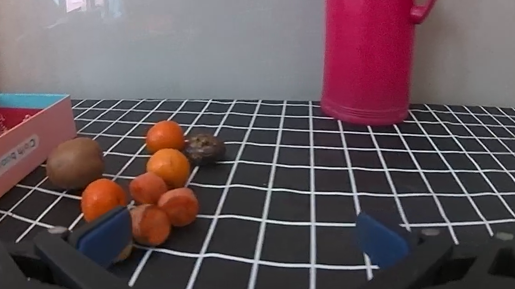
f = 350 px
Is the tangerines more than 2.7 cm wide from edge to edge? -> Yes
Does the tangerines have to shift right or left so it's in the horizontal middle of the photo? -> right
